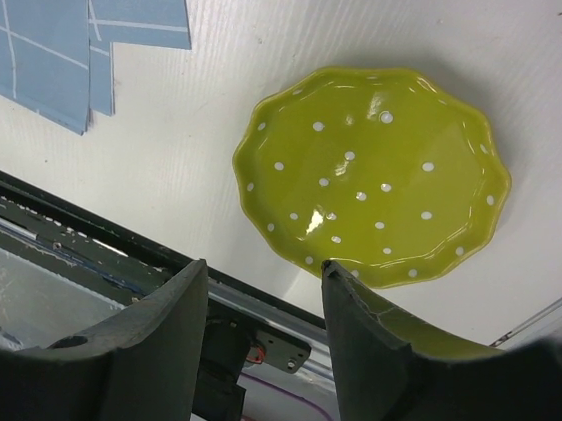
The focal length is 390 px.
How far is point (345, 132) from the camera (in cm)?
27.4
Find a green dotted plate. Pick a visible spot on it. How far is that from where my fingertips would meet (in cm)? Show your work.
Where the fingertips would meet: pixel (264, 265), depth ≈ 14.9 cm
Green dotted plate: pixel (374, 175), depth ≈ 28.9 cm
Ahead = object depth − fingertip depth = 28.9 − 14.9 = 14.0 cm
Right of the fingertips ≈ 8.0 cm
Down from the fingertips ≈ -5.1 cm
Distance = √(ahead² + right² + down²) = √(14.0² + 8.0² + (-5.1)²) = 16.9 cm
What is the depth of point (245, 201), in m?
0.326
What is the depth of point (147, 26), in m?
0.279
